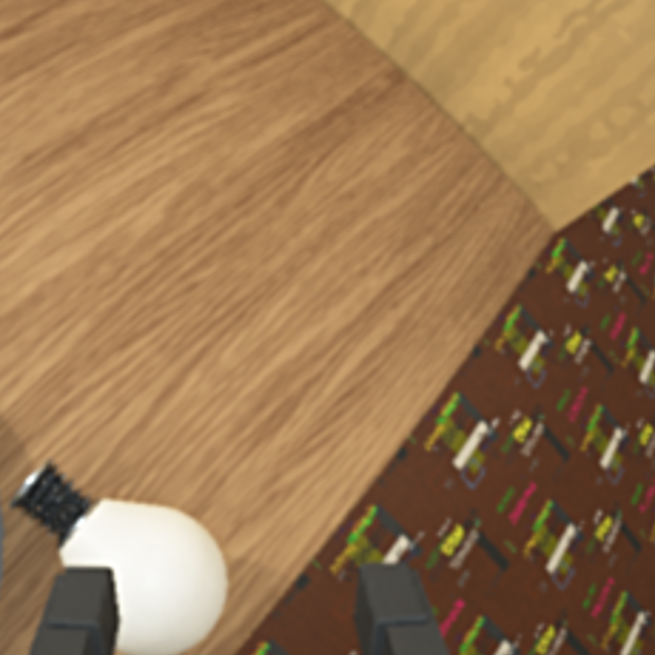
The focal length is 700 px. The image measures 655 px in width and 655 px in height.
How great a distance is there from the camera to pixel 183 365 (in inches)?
12.40

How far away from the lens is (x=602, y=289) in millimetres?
1609

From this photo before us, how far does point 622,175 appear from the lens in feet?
1.540

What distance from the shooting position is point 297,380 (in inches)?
13.34

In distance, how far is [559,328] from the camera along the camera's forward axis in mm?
1478

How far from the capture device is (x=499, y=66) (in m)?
0.476

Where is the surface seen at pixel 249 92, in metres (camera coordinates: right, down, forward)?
(-0.044, -0.141, 0.399)

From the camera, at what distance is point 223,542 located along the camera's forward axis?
291mm

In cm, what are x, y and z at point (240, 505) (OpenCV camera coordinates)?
(-3.8, 7.9, 30.2)

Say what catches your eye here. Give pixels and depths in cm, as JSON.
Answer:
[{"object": "bulb", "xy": [143, 553], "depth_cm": 22.1}]

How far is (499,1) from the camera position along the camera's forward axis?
44.2cm
